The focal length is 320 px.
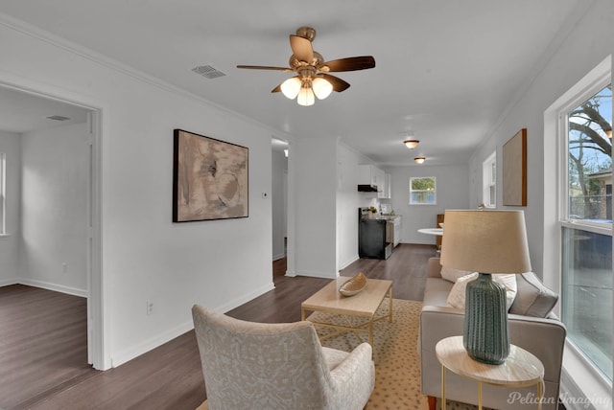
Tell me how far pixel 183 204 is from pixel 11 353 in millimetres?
1968

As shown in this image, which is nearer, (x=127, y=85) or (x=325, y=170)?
(x=127, y=85)

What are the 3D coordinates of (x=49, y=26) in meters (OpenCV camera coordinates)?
(-1.69, -1.17, 2.10)

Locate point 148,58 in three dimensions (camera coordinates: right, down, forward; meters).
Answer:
(-1.28, -1.18, 2.57)

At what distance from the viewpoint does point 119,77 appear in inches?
106

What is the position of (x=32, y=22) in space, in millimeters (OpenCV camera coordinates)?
(-1760, -1171, 2047)

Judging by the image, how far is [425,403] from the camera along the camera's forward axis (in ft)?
6.96

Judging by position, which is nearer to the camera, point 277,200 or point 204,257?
point 204,257

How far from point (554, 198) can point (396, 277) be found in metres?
3.37

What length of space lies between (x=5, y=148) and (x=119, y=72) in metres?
3.88

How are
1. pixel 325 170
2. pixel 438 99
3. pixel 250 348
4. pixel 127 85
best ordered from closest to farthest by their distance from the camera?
pixel 250 348 < pixel 127 85 < pixel 438 99 < pixel 325 170

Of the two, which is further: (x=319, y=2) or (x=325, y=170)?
(x=325, y=170)

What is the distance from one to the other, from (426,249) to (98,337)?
8.05 m

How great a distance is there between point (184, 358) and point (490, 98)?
13.3 feet

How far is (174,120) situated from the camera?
3.20m

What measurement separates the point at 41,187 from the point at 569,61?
6.54m

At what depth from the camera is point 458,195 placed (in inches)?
379

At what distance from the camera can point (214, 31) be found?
216 cm

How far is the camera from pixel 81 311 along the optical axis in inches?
154

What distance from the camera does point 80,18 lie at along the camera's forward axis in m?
2.02

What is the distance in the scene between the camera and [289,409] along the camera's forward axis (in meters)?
1.30

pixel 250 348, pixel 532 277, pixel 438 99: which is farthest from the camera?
pixel 438 99

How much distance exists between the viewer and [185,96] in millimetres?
3320
